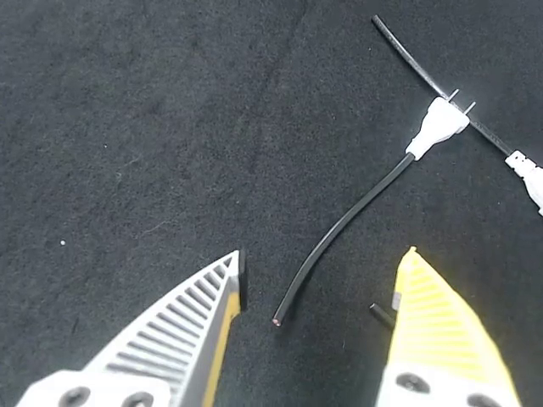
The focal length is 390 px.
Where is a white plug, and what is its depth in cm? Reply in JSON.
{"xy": [437, 127], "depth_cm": 22.8}
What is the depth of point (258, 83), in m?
0.235
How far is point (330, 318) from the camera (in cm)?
18.8
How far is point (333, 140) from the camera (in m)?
0.226
